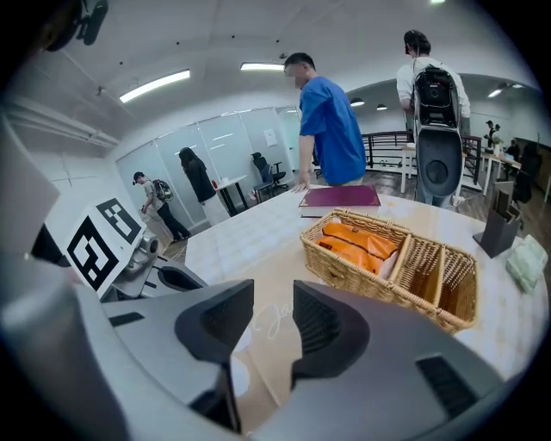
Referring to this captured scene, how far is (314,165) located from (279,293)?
16.155 ft

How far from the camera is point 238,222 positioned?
61.5cm

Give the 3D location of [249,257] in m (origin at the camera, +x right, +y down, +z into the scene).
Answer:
(-0.073, 0.115, 0.373)

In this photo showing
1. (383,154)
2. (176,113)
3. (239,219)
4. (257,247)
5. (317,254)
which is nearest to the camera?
(317,254)

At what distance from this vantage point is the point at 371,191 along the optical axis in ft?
1.299

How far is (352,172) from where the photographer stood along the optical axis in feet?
2.580

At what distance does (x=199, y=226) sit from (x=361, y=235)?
11.381 feet

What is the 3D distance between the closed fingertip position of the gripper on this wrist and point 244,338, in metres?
0.181

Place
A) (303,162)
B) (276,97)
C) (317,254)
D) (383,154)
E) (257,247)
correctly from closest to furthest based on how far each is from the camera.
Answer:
(317,254) → (257,247) → (303,162) → (383,154) → (276,97)

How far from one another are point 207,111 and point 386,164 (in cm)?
486.6

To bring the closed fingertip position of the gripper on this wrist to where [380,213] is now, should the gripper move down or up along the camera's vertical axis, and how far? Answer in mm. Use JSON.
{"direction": "up", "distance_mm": 73}

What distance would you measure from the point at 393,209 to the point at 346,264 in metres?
0.375

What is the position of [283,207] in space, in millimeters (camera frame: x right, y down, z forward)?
(48, -57, 626)

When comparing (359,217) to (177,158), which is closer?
(359,217)

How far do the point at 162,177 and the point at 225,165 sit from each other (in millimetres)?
1589

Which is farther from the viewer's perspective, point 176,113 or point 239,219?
point 176,113

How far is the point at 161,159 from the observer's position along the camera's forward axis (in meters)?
2.318

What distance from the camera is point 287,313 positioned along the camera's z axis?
209mm

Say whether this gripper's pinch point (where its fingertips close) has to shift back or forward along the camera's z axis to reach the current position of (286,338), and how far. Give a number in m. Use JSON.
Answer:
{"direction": "forward", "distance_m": 0.061}

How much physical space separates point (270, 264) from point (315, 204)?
0.256 m

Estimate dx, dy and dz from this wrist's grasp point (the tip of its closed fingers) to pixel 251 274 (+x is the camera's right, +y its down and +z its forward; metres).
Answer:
(-0.049, 0.088, 0.208)

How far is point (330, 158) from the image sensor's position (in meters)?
0.789

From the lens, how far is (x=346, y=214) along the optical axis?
274 millimetres

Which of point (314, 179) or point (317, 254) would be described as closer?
point (317, 254)

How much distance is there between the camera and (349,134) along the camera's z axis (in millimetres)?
657

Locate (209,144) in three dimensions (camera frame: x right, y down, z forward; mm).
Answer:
(-1587, -1851, 2780)

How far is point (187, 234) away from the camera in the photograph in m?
2.622
